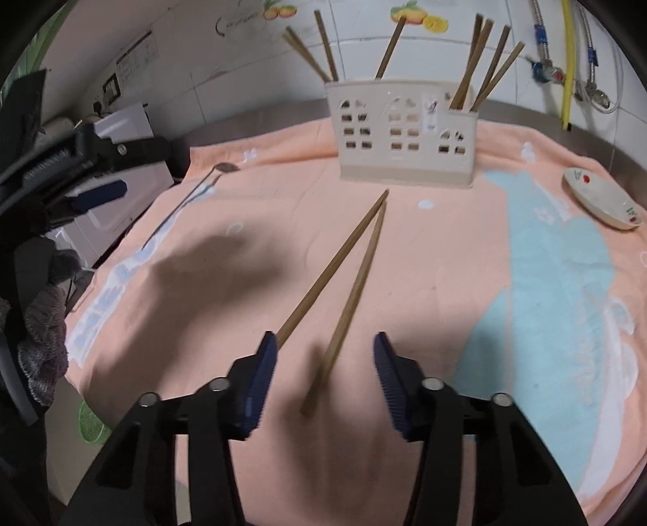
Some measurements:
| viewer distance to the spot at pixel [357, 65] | 32.0 centimetres |
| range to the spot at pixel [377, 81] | 21.8 centimetres |
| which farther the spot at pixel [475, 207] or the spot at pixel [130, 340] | the spot at pixel [475, 207] |
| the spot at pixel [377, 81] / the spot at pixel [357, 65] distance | 17.8 centimetres |
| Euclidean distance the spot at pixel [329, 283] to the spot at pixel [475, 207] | 20.1 centimetres |
